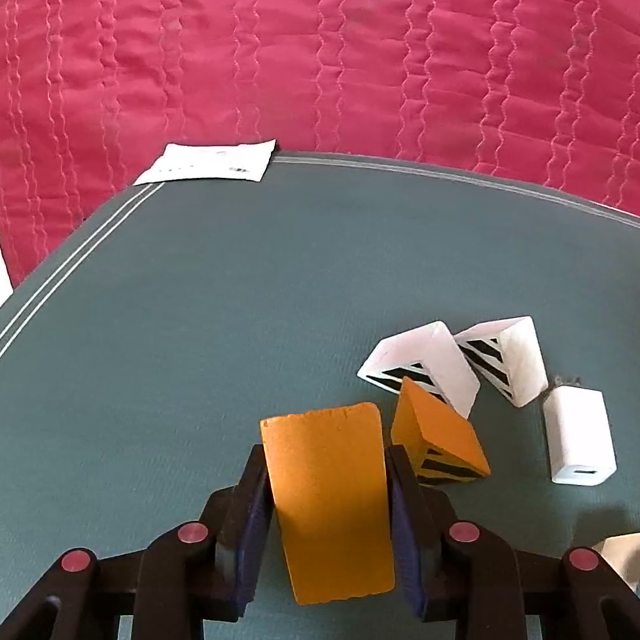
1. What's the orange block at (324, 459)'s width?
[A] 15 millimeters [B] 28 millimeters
B
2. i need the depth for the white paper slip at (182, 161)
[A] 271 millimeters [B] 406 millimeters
B
